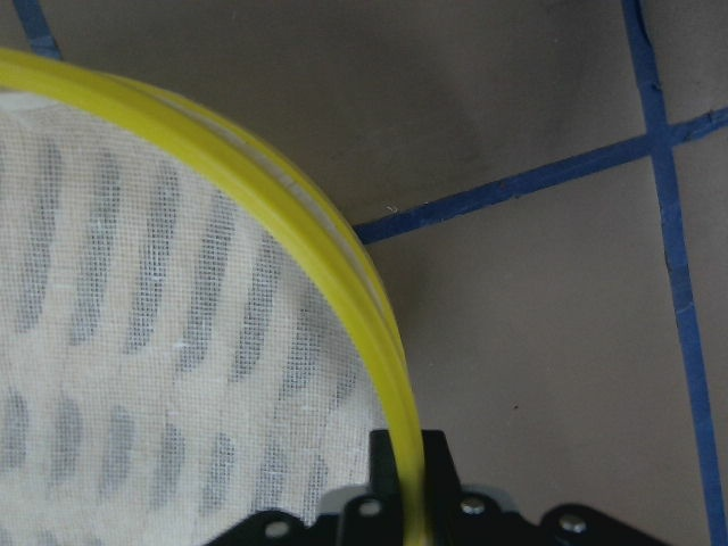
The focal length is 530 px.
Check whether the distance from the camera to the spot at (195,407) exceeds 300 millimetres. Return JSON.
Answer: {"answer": false}
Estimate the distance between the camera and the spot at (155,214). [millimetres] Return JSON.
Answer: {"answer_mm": 167}
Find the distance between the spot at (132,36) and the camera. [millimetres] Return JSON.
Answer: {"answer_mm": 218}
